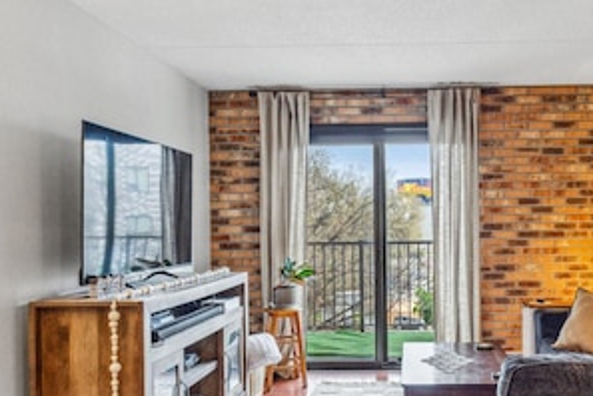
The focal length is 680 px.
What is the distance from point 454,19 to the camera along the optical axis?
144 inches

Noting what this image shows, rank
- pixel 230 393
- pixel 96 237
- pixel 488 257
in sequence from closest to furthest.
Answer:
1. pixel 96 237
2. pixel 230 393
3. pixel 488 257

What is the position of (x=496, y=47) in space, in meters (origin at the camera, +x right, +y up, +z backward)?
(1.26, 0.95, -4.21)

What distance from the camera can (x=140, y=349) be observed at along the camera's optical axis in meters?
3.01

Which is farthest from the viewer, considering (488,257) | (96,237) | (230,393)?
(488,257)

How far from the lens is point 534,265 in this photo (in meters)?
5.31

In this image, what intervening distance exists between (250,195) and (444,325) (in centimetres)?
192

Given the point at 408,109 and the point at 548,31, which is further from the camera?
the point at 408,109

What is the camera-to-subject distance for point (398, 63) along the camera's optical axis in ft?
15.4

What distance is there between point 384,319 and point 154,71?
262 cm

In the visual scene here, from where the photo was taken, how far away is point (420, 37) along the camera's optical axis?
404 centimetres

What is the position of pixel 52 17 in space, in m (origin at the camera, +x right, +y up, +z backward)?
(-1.13, 0.85, -3.54)

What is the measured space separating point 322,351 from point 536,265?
1.94 meters

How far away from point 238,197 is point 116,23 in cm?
209

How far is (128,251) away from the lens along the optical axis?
11.9 feet

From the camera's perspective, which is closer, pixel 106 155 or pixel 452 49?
pixel 106 155

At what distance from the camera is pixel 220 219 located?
230 inches

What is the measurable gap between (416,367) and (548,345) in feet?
3.63

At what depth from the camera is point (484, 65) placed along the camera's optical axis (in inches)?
185

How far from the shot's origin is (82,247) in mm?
3227

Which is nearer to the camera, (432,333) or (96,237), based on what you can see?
(96,237)

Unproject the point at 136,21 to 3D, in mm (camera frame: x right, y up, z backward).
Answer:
(-840, 951, -3966)

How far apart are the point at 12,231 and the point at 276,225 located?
8.87 feet
